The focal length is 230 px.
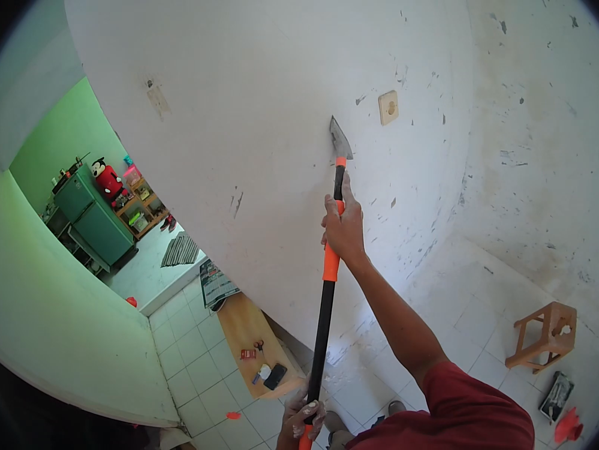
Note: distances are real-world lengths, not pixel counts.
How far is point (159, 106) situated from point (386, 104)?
0.507m

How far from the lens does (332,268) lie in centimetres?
40.0

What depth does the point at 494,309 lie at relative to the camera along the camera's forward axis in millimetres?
1156

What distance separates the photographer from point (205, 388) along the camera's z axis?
4.498 feet

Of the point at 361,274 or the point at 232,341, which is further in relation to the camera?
the point at 232,341

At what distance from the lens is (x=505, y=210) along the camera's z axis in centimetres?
111.5

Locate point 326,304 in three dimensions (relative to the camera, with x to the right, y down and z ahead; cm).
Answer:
(4.8, 14.0, 39.2)

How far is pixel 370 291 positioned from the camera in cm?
37.4

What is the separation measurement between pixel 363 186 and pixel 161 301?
2.380m

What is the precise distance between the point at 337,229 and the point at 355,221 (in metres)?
0.033

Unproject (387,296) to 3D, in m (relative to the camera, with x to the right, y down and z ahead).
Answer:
(0.149, 0.122, 0.360)

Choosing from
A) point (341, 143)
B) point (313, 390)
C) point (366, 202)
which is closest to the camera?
point (313, 390)

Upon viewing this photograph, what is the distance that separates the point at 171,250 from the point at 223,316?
1382mm

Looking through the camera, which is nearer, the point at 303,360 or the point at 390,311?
the point at 390,311

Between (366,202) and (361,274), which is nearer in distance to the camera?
(361,274)

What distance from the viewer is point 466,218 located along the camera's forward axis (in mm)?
1494

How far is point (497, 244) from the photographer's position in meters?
1.303

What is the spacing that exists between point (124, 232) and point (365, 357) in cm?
305.9

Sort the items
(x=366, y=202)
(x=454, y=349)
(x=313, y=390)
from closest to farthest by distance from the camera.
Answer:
1. (x=313, y=390)
2. (x=366, y=202)
3. (x=454, y=349)

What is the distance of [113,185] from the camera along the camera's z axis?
2253 mm

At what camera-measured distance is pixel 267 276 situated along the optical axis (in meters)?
0.536

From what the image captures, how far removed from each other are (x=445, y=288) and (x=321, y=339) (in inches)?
59.11

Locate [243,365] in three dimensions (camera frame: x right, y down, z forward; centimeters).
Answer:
(-32.9, 80.1, 112.2)
